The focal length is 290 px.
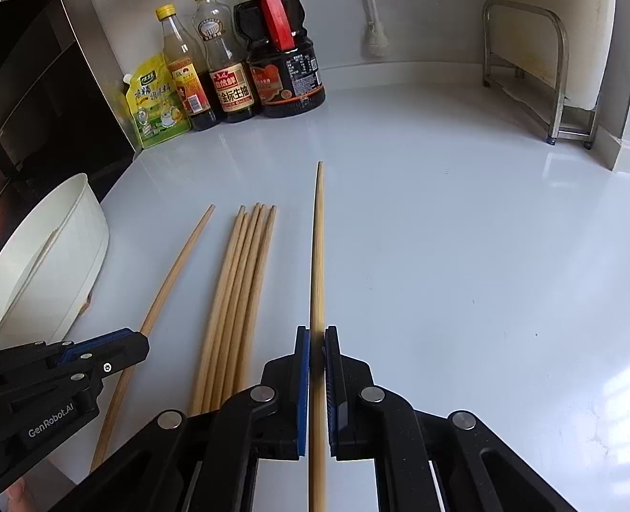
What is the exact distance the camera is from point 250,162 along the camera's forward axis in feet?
1.074

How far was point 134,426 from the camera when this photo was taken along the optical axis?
148mm

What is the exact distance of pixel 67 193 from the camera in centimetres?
31.3

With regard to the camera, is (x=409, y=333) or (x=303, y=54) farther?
(x=303, y=54)

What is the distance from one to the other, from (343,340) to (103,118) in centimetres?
58.6

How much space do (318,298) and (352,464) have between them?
8.7 centimetres

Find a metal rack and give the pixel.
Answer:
(546, 69)

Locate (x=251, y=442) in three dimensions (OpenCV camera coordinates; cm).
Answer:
(-1.6, 4.6, 6.1)

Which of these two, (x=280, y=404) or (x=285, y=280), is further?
(x=285, y=280)

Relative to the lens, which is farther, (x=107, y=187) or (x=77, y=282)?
(x=107, y=187)

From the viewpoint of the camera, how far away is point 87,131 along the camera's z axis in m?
0.426

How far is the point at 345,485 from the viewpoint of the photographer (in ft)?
0.366

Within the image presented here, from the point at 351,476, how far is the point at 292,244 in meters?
0.165

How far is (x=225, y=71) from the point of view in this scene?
0.365m

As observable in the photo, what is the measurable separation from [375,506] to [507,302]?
14.1 centimetres

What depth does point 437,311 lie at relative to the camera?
16.3 centimetres

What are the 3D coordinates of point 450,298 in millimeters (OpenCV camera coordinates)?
(84, 25, 167)

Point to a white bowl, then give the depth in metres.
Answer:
(75,250), 0.214 metres

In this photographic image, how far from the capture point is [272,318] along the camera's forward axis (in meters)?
0.185
